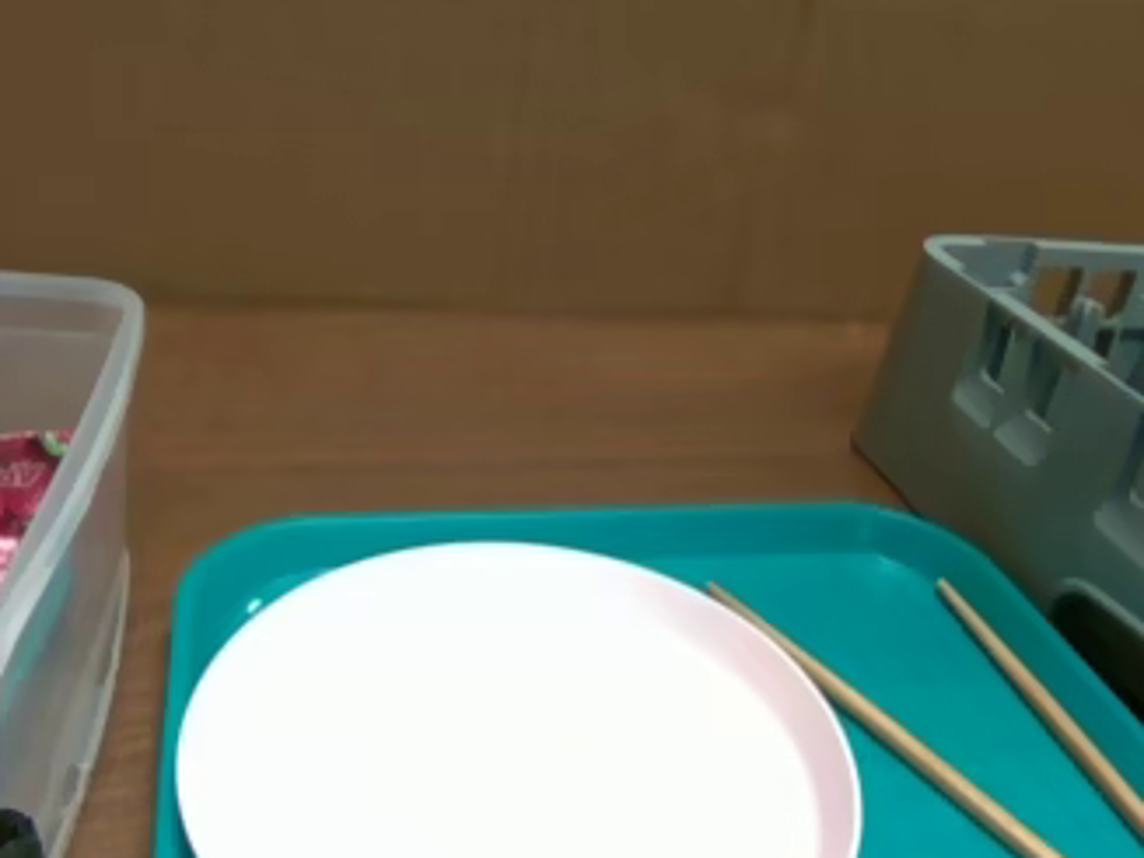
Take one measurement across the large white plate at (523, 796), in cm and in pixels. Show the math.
Real span ≈ 18.2 cm
Edge pixels: (180, 798), (858, 798)
Apparent span = 858 - 180 = 678 px
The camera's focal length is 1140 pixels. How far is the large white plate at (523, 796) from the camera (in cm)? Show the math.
Distance from the camera = focal length * real span / apparent span = 1140 * 18.2 / 678 = 30.6 cm
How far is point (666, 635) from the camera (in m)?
0.38
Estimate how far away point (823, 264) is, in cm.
67.7
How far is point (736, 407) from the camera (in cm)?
57.7
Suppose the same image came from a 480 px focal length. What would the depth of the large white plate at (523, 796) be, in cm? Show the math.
Distance from the camera = focal length * real span / apparent span = 480 * 18.2 / 678 = 12.9 cm
